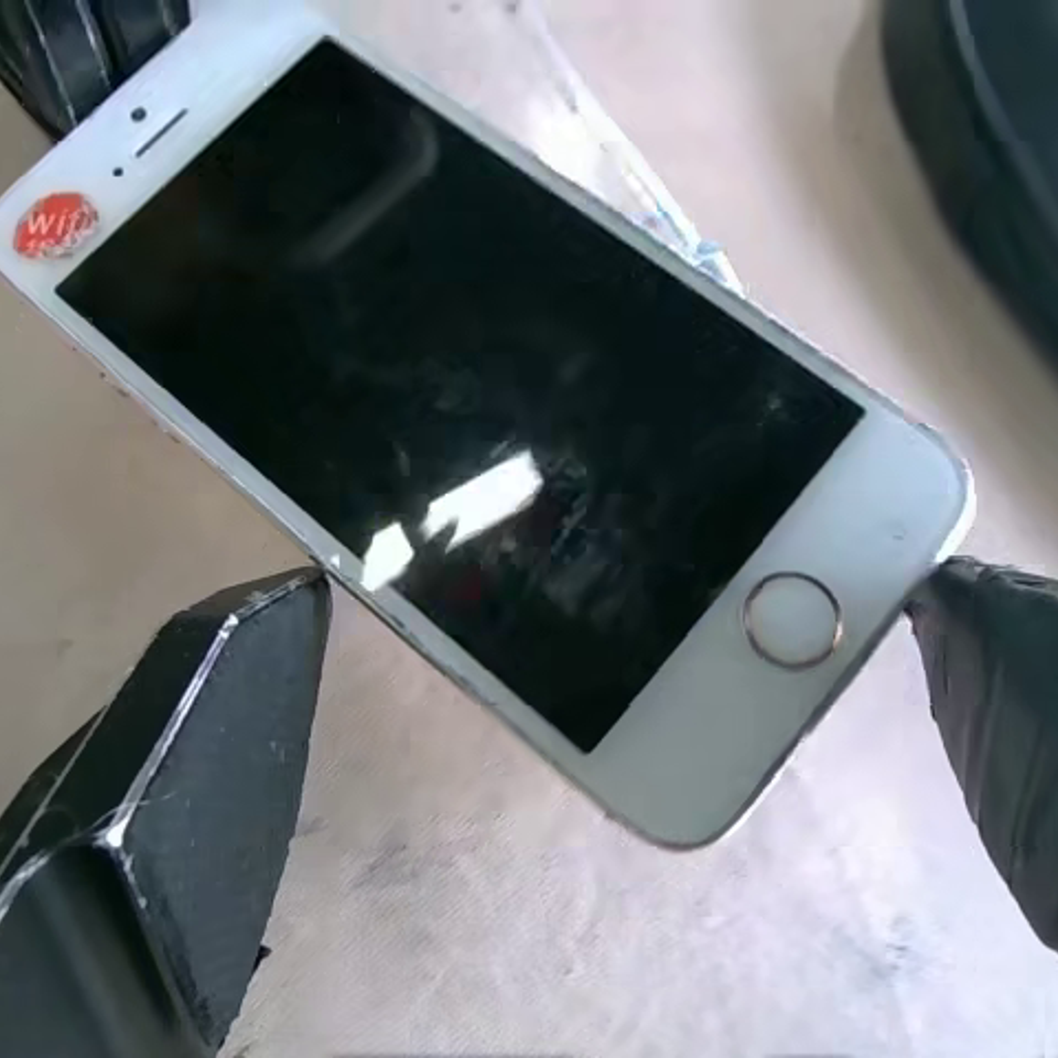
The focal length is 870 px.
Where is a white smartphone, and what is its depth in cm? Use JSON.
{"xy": [611, 497], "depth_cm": 9.8}
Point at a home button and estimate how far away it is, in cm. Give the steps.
Position in the image: (794, 622)
Opposite edges: (743, 620), (840, 620)
Size in the image = 840 - 743 = 97 px
True size: about 1.0 cm
Distance = focal length * true size / size in the image = 870 * 1.0 / 97 = 9.0 cm
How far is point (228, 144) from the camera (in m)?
0.117
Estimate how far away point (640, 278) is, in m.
0.107
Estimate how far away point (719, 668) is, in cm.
9.4
